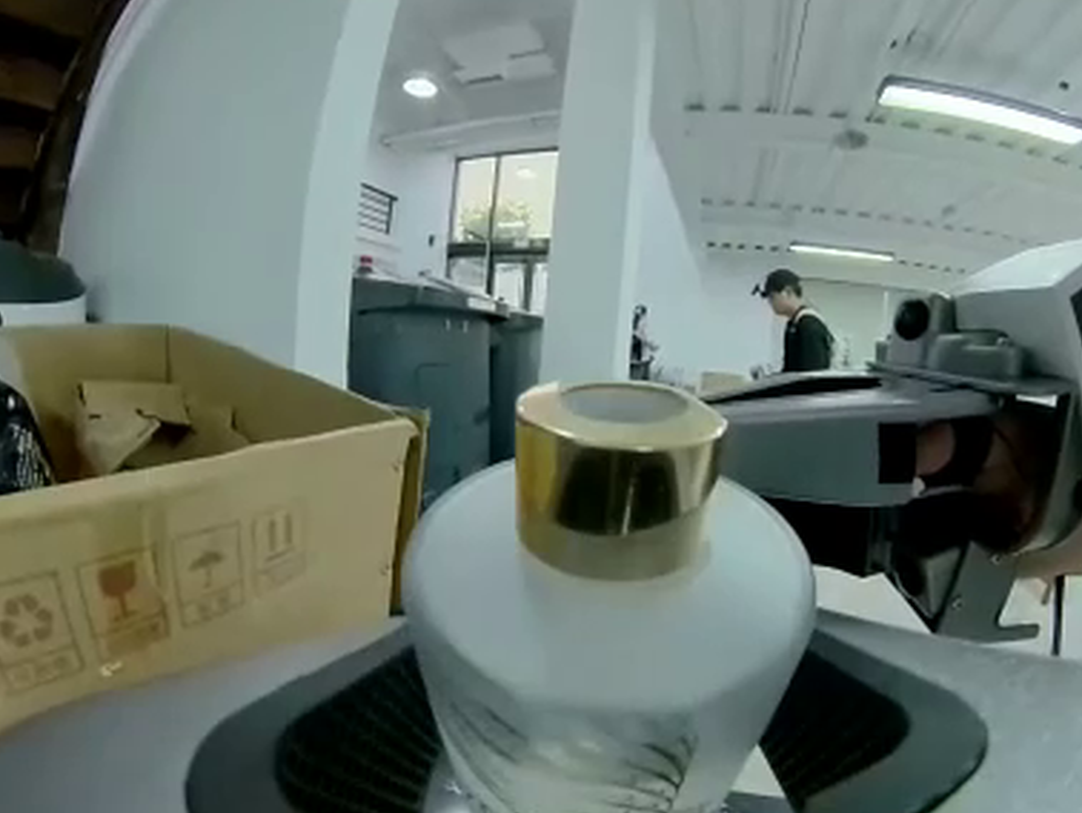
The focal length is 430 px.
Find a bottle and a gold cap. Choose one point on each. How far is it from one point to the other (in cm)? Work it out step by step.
Bottle: at (611, 605), depth ≈ 7.4 cm
Gold cap: at (616, 462), depth ≈ 6.8 cm
Difference across the image ≈ 2.7 cm
Depth difference = 7.4 − 6.8 = 0.6 cm
Distance = √(difference across the image² + depth difference²) = √(2.7² + 0.6²) = 2.8 cm
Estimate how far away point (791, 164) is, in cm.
335.8
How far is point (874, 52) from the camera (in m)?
1.69
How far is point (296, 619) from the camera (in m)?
0.30
